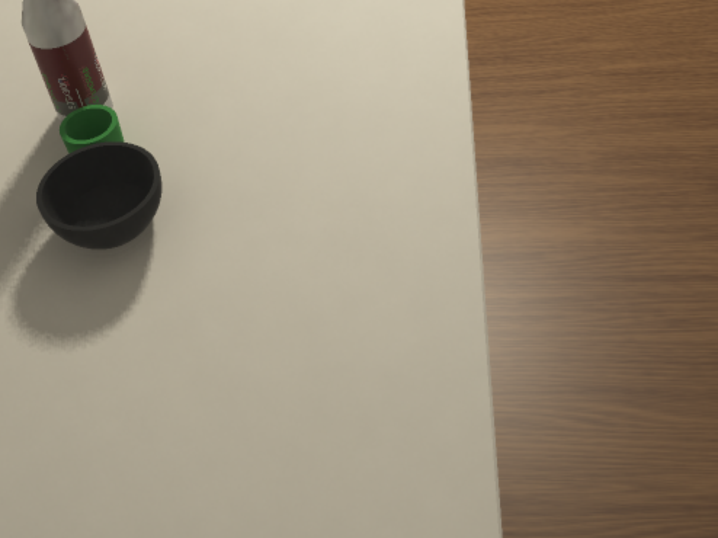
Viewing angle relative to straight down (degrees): 40 degrees
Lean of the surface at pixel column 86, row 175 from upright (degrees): 23 degrees
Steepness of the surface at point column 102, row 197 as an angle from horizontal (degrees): 0 degrees
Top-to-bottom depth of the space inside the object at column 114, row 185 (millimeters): 33 mm
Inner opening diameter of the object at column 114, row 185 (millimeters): 89 mm
